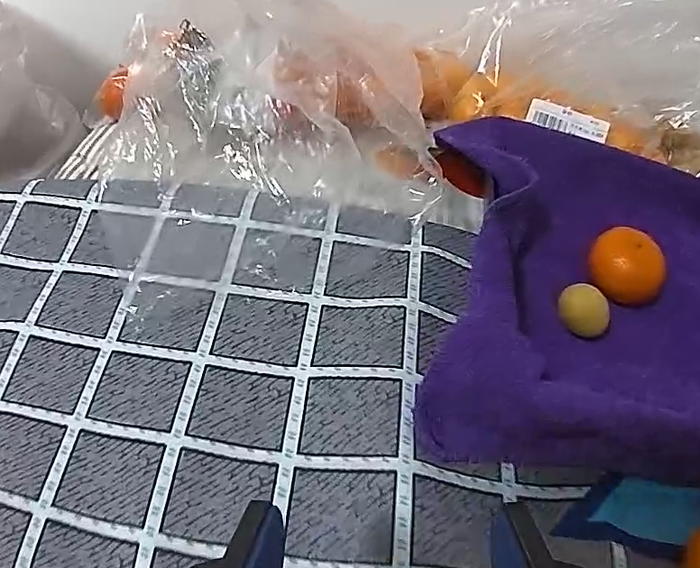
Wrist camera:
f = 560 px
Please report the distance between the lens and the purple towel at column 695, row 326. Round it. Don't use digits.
Twenty-six centimetres.
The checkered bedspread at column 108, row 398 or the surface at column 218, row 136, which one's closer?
The checkered bedspread at column 108, row 398.
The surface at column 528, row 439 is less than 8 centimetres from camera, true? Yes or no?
No.
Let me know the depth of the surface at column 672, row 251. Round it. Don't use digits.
Thirty centimetres.
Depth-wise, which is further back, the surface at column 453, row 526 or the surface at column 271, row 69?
The surface at column 271, row 69.
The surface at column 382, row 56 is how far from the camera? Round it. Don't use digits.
Thirty-four centimetres.
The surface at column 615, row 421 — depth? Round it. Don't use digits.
Eighteen centimetres.
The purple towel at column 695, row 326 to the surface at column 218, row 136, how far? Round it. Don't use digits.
Twenty-seven centimetres.
